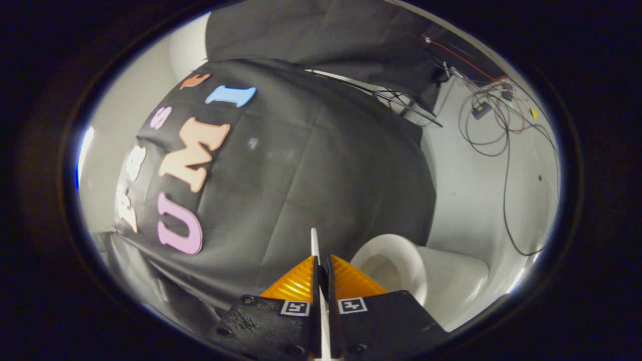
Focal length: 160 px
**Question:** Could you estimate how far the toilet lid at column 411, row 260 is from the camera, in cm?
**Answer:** roughly 17.1 cm

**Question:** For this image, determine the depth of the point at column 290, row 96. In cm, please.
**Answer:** roughly 57.9 cm

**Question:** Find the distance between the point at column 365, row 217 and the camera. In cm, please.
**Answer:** roughly 53.5 cm

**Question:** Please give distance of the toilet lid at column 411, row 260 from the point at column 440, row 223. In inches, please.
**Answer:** roughly 18.3 in

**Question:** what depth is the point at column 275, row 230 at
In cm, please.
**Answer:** roughly 49.9 cm

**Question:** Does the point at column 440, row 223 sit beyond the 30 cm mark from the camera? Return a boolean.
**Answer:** true

